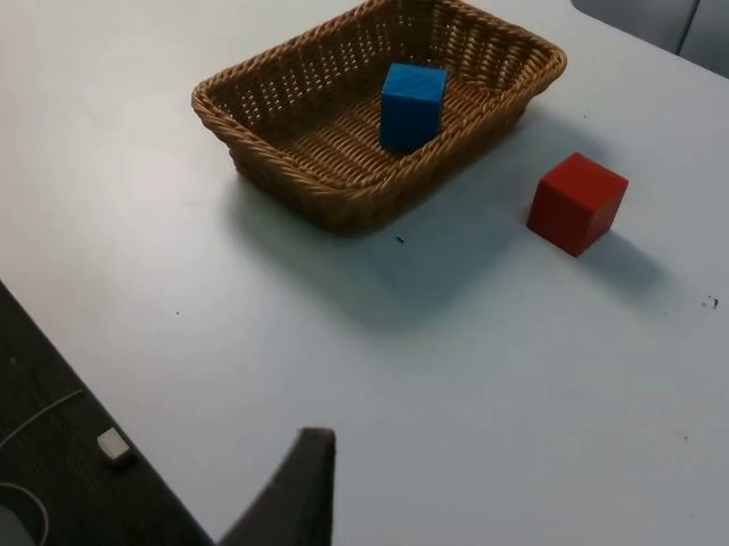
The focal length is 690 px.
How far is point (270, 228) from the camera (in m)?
0.553
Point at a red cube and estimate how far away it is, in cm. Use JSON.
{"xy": [576, 203], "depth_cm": 51.2}
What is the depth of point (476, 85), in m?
0.677
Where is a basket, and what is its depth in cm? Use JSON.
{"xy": [299, 172], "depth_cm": 49.2}
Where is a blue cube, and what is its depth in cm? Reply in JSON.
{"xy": [410, 106], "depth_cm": 57.1}
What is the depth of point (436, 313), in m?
0.500
